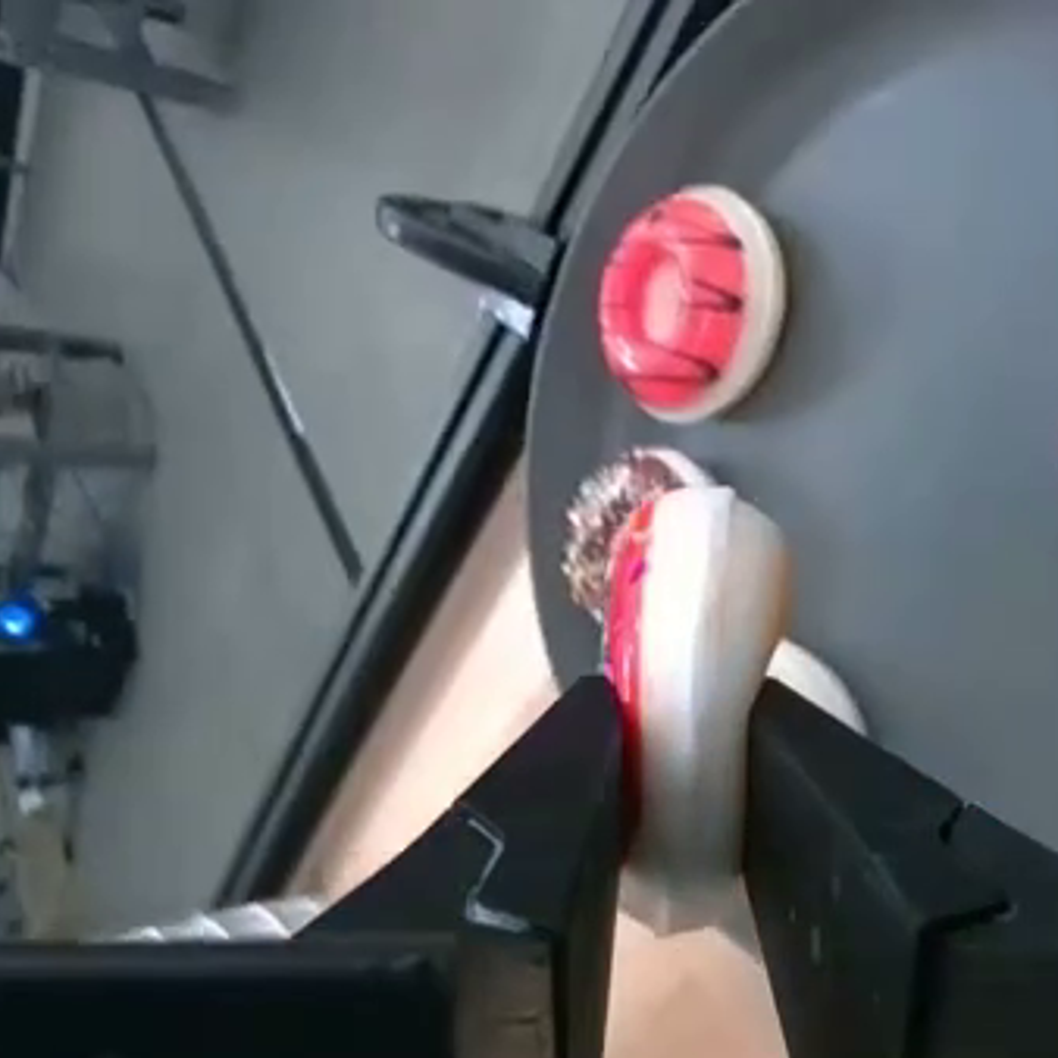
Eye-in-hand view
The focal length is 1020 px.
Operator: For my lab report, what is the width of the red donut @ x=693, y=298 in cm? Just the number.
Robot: 4.6
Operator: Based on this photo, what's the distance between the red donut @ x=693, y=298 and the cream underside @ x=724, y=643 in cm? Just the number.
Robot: 13.1
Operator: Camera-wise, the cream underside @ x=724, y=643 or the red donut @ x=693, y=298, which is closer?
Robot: cream underside
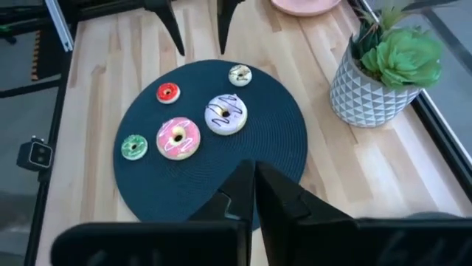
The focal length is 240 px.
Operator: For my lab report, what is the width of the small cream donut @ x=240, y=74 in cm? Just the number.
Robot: 5.0
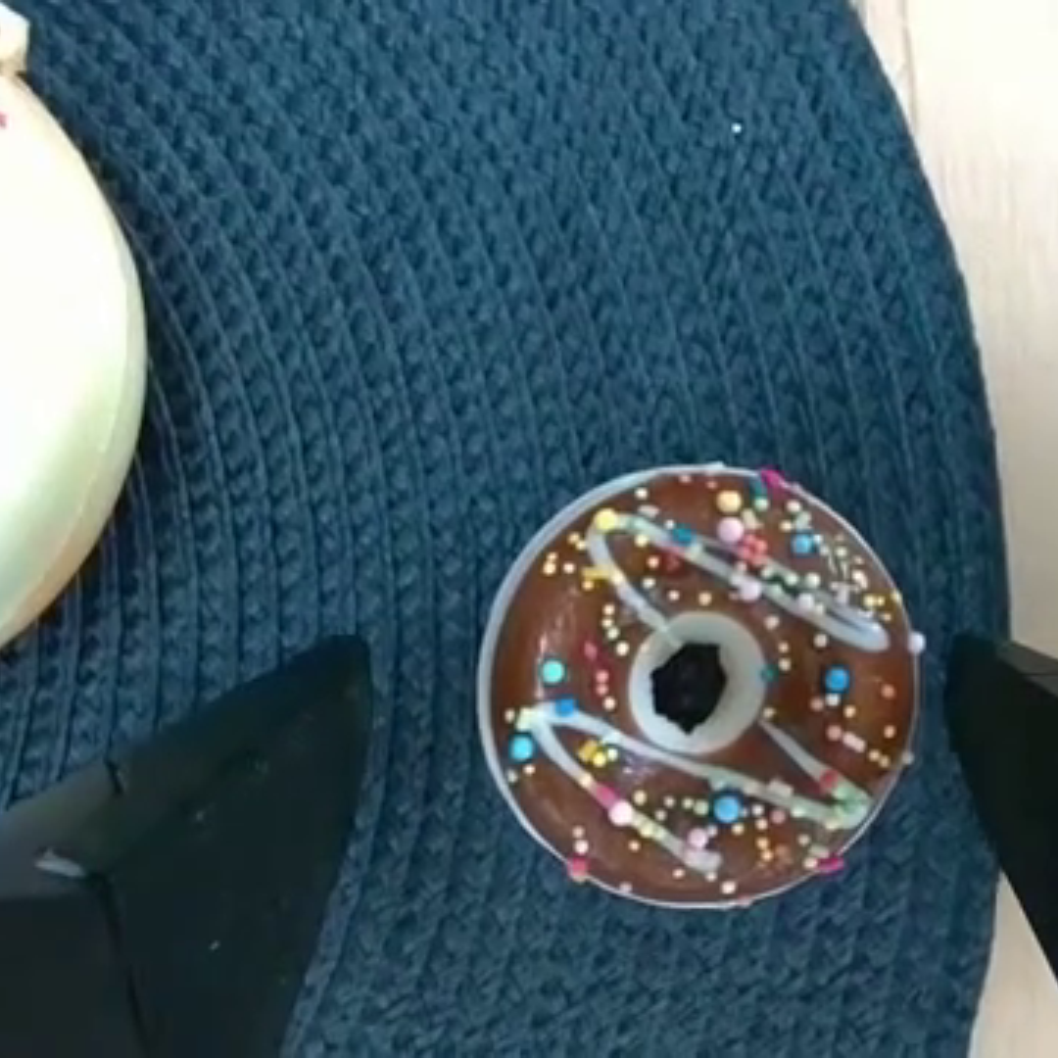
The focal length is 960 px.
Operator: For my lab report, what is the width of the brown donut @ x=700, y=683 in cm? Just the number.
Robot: 4.6
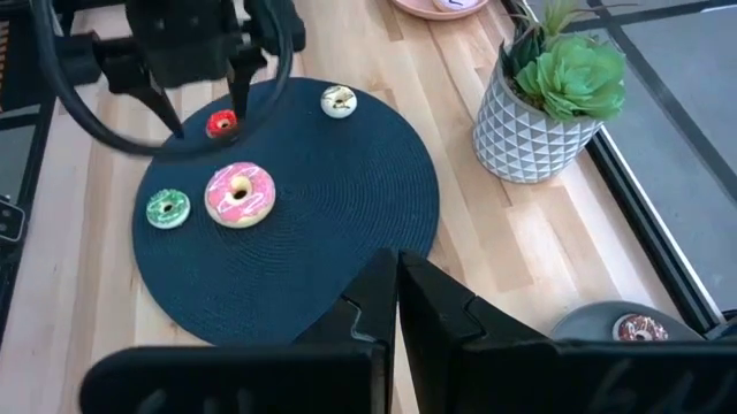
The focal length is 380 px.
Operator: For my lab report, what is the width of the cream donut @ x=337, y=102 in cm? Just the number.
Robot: 4.9
